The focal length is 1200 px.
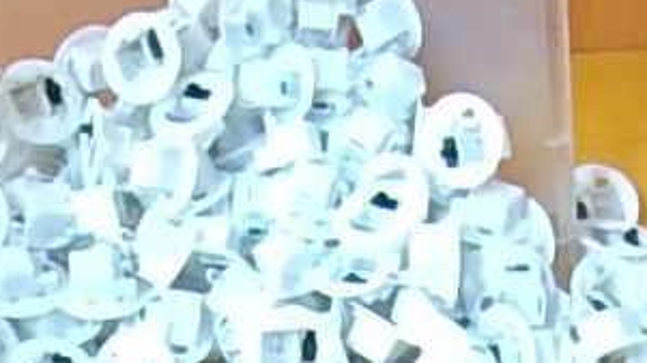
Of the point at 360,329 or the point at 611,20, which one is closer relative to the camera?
the point at 360,329

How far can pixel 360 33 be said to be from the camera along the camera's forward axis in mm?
463

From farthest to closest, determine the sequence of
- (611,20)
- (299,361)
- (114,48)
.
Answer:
(611,20)
(114,48)
(299,361)

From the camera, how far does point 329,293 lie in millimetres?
427

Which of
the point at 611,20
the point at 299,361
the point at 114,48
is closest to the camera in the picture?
the point at 299,361

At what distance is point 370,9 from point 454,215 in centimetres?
8.6

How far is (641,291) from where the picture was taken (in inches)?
17.34

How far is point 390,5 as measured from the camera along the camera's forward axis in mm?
457

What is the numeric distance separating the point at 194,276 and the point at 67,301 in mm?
45

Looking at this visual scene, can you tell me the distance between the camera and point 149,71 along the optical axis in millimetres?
452

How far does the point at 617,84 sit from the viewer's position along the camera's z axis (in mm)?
563

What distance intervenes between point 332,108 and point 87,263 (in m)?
0.11

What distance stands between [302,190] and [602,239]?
4.80 inches

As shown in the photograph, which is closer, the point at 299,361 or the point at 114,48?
the point at 299,361

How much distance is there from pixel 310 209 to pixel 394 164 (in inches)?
1.39

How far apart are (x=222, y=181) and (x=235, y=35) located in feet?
0.18

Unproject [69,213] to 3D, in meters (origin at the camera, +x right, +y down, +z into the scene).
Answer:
(-0.091, 0.012, 0.432)

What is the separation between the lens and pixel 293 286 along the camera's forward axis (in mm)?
429

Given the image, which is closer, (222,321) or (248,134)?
(222,321)

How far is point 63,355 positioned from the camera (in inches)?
16.16

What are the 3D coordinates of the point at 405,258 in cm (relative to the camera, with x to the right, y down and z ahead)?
(2.9, 2.7, 42.4)

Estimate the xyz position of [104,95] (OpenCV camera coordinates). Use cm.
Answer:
(-8.4, -3.3, 46.3)

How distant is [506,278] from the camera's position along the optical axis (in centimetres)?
42.4
